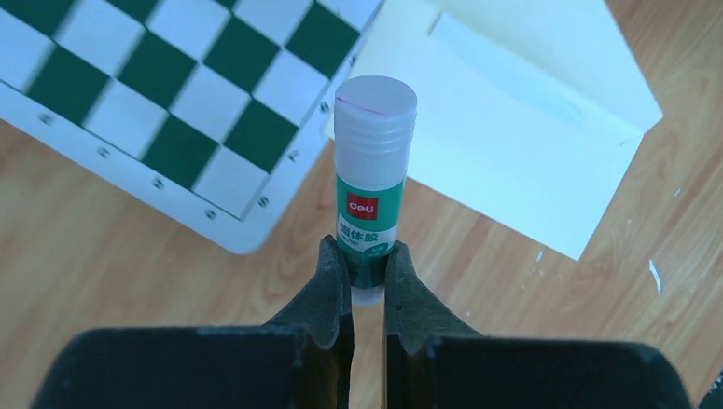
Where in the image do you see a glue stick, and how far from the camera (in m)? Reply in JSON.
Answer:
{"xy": [373, 160], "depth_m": 0.096}

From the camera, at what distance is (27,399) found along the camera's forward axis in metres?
0.277

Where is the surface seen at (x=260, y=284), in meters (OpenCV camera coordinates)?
(-0.070, 0.056, 0.283)

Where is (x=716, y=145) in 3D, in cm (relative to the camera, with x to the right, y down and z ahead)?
(28.3, -4.7, 30.9)

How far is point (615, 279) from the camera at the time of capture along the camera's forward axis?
31.6 centimetres

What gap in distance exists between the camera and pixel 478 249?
0.979ft

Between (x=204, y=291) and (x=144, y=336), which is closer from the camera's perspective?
(x=144, y=336)

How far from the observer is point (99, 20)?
24.6cm

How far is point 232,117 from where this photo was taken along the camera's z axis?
264 millimetres

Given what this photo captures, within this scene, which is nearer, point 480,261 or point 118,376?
point 118,376

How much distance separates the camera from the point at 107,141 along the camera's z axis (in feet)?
0.844

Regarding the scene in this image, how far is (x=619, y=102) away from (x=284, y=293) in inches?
11.03

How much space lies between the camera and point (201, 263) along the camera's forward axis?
0.906ft

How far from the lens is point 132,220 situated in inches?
10.50

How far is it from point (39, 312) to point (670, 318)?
0.475 metres

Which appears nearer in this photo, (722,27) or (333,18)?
(333,18)

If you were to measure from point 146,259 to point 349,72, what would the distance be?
0.601ft

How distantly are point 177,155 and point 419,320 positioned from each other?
232mm
